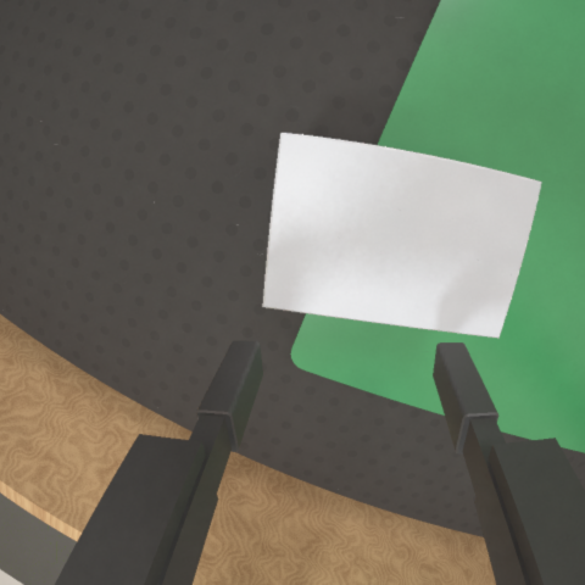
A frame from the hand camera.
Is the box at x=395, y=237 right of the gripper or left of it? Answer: right
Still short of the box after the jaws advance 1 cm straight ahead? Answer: yes
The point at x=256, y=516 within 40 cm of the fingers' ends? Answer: yes
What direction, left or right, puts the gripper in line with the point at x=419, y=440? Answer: right
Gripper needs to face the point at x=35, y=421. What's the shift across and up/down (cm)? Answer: left: 24.7 and down: 11.3
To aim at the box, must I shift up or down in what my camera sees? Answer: up
